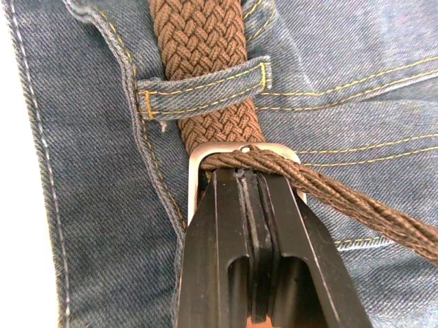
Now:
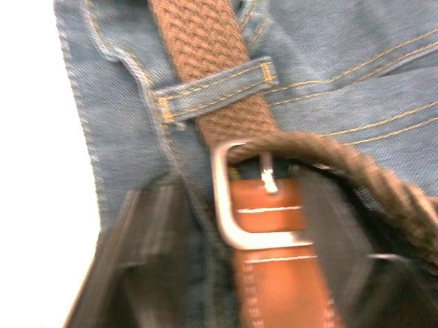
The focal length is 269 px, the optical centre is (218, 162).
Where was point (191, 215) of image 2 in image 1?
on the gripper
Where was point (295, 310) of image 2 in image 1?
out of view
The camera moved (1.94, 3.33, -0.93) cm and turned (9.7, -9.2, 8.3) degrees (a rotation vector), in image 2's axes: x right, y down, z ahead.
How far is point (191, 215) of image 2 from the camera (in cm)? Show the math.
Same point in image 1: it moves with the camera, so can't triangulate
Depth: about 9.9 cm
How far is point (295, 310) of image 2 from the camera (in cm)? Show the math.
Same point in image 1: out of view, so can't triangulate
Depth: about 8.3 cm
